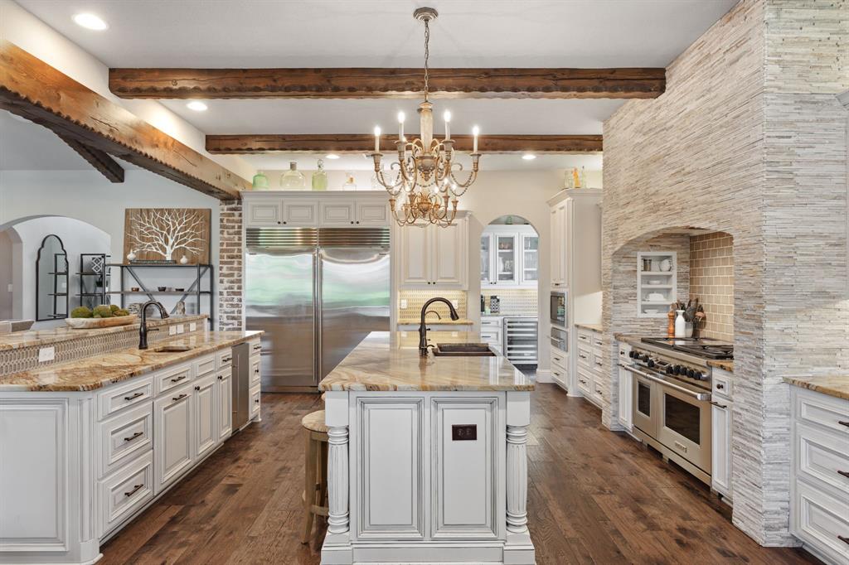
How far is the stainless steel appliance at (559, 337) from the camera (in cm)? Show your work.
Opposite edges: (552, 325), (567, 351)
Actual span ≈ 38.5 cm
Span in the image = √((567 − 552)² + (351 − 325)²) = 30 px
Focal length ≈ 520 px
Distance from the camera = focal length × actual span / span in the image = 520 × 38.5 / 30 = 667.3 cm
